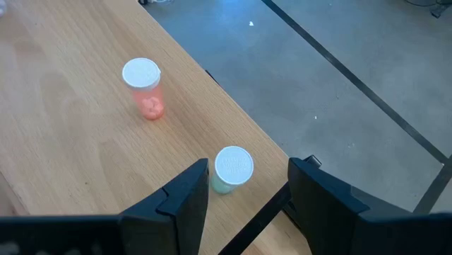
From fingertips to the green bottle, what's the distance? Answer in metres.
0.044 meters
